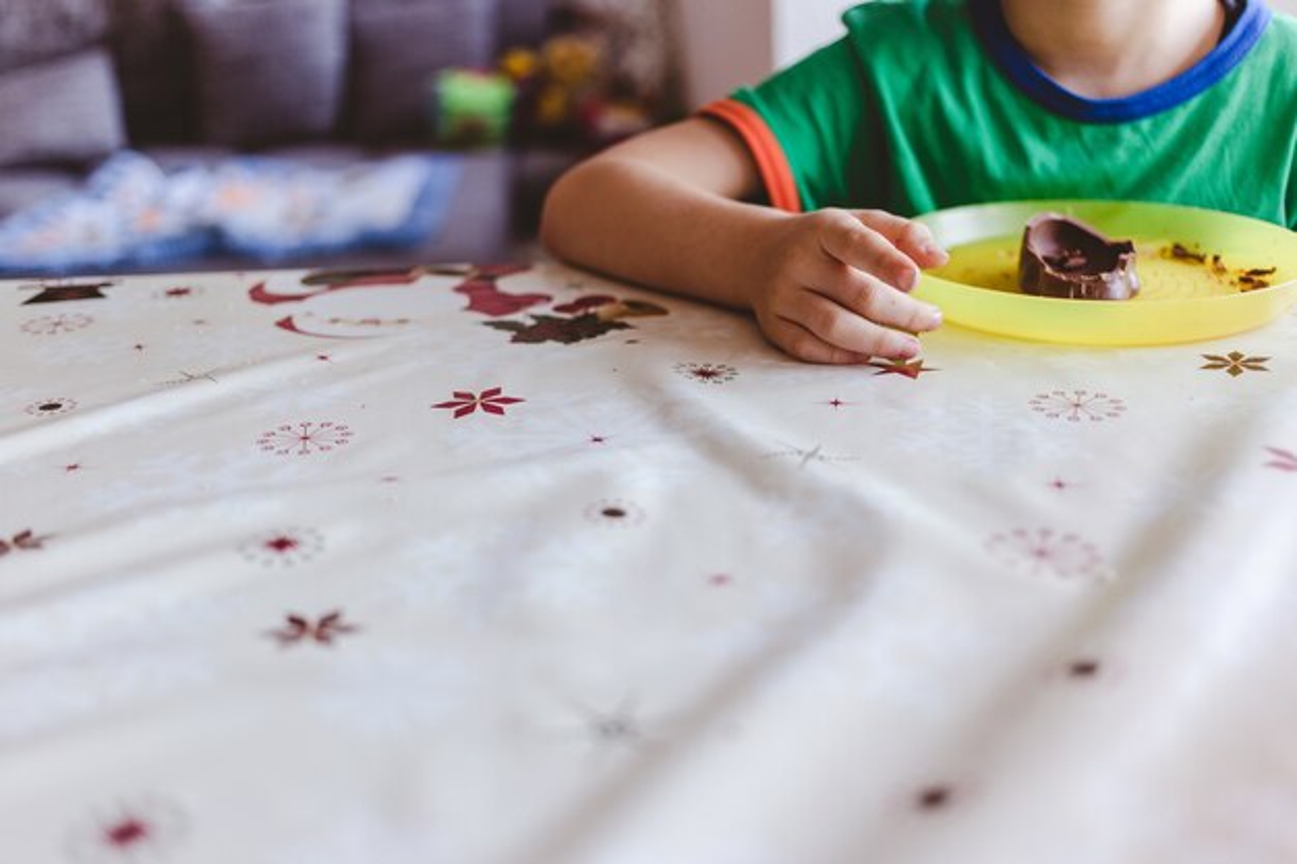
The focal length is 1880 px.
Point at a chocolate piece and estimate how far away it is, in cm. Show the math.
Pixel: (1076, 262)
Edges: (1022, 247), (1138, 278)
Size in the image = √((1138 − 1022)² + (278 − 247)²) = 120 px
Real size ≈ 5.0 cm
Depth = focal length × real size / size in the image = 1880 × 5.0 / 120 = 78.3 cm
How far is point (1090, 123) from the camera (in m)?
0.927
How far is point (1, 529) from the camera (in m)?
0.619
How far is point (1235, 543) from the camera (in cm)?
58.7
